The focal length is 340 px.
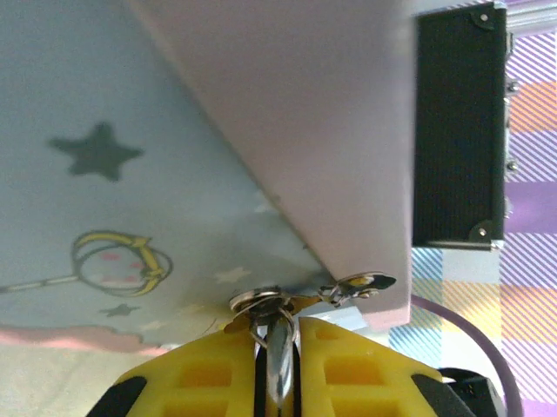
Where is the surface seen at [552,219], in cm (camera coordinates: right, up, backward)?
(45.9, -1.6, -55.7)

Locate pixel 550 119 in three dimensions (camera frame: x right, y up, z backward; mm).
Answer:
(474, 155, -578)

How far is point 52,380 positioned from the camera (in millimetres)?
123

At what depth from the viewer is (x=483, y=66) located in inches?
15.67

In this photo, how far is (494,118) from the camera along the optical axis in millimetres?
394

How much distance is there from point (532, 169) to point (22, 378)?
713 mm

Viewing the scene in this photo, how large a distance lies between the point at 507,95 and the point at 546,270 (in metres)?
0.322

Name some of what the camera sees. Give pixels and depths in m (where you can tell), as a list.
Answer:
- padlock (277,334)
- pastel cartoon tin (157,174)
- black briefcase (457,130): 0.408 m

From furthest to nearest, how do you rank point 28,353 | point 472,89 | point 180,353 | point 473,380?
point 472,89, point 473,380, point 28,353, point 180,353

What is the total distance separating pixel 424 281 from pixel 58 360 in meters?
0.609

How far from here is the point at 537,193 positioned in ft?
1.868

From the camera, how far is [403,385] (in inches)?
2.36

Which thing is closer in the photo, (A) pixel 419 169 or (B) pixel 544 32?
(A) pixel 419 169

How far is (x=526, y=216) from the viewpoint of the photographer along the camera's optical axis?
57.0 cm

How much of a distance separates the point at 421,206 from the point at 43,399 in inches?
16.18

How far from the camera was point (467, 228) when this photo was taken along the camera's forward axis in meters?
0.403

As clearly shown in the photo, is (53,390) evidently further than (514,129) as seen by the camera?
No

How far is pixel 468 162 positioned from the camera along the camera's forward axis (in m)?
0.403
